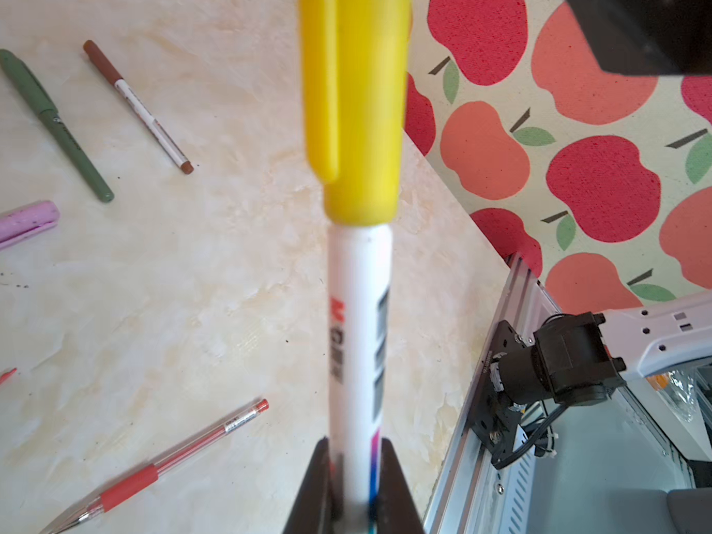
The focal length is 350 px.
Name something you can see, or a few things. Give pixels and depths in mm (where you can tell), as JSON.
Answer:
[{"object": "white-and-brown pen", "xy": [142, 111], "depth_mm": 321}, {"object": "white-and-yellow pen", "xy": [360, 329], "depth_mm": 56}, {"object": "yellow cap", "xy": [354, 88]}, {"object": "red pen", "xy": [163, 469], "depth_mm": 228}, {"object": "lilac cap", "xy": [3, 227], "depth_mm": 224}, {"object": "dark green pen", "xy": [53, 120], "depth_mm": 269}]

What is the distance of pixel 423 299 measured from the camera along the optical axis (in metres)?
0.47

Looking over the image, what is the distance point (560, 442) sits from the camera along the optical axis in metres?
0.52

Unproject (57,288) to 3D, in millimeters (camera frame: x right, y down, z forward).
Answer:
(-205, 13, 236)

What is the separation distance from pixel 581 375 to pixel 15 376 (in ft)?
1.59

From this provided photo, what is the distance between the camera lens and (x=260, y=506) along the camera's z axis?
0.843ft

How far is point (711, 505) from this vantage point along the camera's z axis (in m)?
0.58

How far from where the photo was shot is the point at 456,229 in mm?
613

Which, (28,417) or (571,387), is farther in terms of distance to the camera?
(571,387)

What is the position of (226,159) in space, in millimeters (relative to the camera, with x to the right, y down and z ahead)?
(-140, -109, 370)

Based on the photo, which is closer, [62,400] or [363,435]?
[363,435]

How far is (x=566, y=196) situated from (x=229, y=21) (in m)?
0.61

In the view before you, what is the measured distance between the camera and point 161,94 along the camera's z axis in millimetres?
356

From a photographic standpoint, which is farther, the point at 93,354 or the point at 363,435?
the point at 93,354

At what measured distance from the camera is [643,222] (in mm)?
591

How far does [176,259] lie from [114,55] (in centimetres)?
22.0

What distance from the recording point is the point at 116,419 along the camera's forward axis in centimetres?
22.8

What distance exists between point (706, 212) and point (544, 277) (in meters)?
0.26
